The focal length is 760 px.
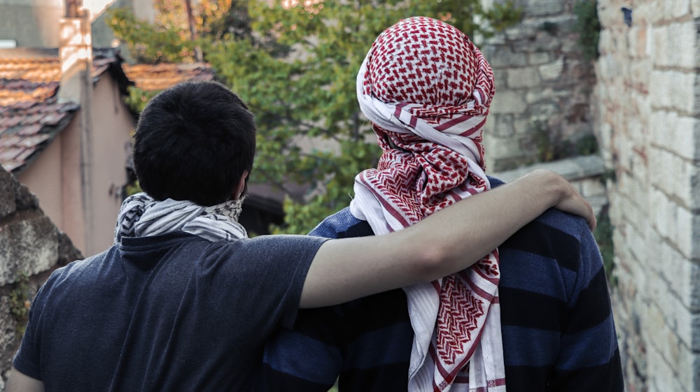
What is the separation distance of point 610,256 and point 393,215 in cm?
496

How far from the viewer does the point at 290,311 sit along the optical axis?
139cm

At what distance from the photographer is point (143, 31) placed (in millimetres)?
10102

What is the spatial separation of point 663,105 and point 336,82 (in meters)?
3.86

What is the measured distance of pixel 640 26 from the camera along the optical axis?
4.41m

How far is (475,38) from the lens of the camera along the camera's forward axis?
7.62 metres

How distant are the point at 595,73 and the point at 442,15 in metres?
1.62

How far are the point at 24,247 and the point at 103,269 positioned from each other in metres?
0.99

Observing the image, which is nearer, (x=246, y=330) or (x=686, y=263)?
(x=246, y=330)

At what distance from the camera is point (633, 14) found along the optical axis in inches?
184

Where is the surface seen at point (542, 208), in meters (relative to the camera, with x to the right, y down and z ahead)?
(0.37, 0.02, 1.46)

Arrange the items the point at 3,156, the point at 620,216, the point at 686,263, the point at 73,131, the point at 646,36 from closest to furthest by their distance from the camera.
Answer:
the point at 686,263
the point at 646,36
the point at 620,216
the point at 3,156
the point at 73,131

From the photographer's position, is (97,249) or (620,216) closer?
(620,216)

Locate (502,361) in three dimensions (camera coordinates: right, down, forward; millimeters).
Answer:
(284, 308, 1410)

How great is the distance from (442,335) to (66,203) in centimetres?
769

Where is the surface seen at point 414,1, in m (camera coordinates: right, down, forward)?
(0.61, -1.83, 7.11)

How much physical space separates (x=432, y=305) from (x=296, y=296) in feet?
0.84

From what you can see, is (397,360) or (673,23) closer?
(397,360)

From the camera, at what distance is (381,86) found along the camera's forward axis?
1.45 metres

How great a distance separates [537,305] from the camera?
4.73 feet

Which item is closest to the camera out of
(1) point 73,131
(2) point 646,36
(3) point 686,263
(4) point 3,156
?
(3) point 686,263

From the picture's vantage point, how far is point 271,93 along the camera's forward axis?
7.70 metres

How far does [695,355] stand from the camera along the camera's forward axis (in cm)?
323
